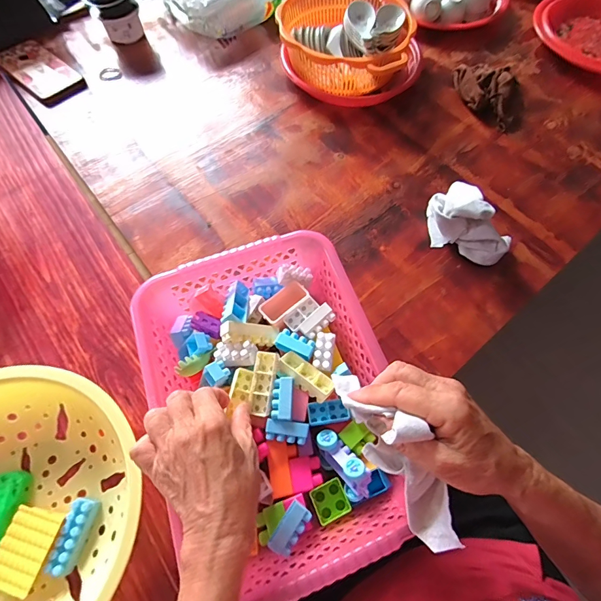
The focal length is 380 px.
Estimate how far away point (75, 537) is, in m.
0.346
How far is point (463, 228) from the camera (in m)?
0.464
